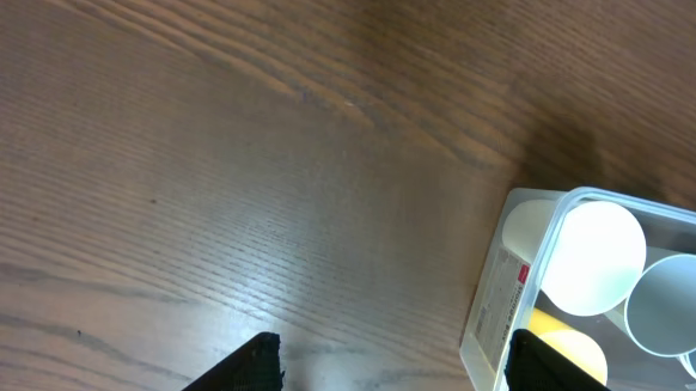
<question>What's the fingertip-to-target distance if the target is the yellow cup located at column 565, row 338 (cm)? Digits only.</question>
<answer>22.1</answer>
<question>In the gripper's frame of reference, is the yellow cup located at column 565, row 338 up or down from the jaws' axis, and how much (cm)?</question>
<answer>down 12.5</answer>
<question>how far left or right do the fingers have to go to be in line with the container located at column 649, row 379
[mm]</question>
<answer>right 269</answer>
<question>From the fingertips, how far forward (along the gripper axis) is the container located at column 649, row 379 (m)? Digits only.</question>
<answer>0.207</answer>
